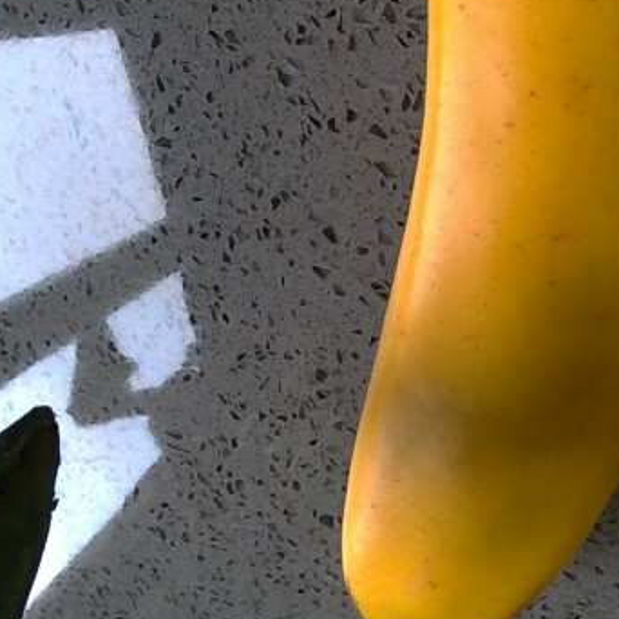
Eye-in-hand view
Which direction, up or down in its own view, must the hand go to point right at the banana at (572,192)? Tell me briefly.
Up, in its own frame.

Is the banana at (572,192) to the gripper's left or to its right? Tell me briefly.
The banana at (572,192)? right.

